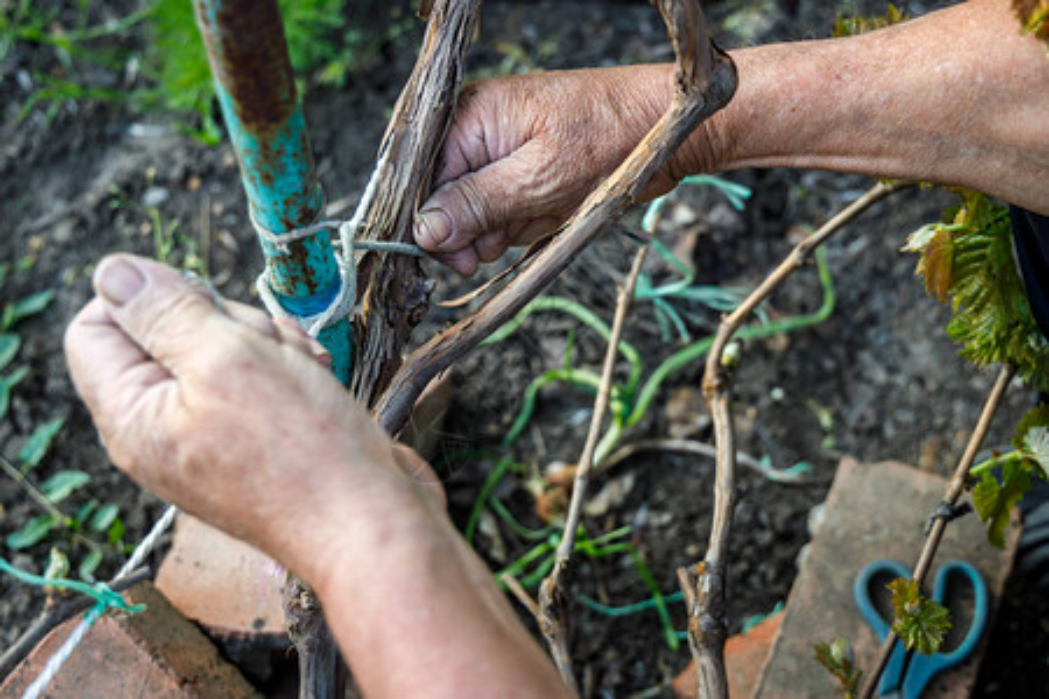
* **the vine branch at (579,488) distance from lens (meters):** 0.756
